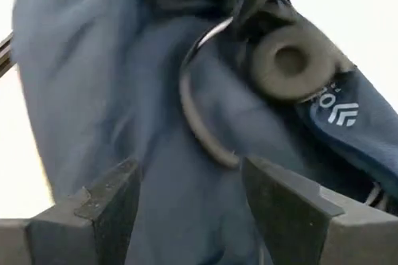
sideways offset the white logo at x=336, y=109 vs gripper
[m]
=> 0.120 metres right
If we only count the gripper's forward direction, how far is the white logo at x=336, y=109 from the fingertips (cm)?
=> around 9.8 centimetres
